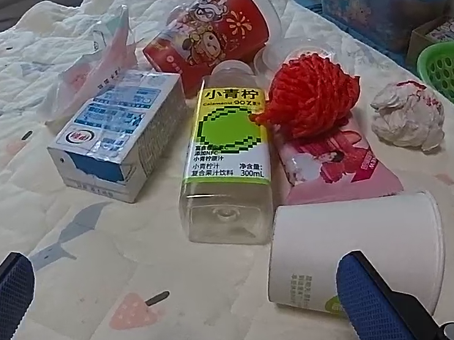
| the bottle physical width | 4.9 centimetres. |
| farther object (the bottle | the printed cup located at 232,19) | The printed cup. |
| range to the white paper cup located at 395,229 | 14.9 centimetres. |
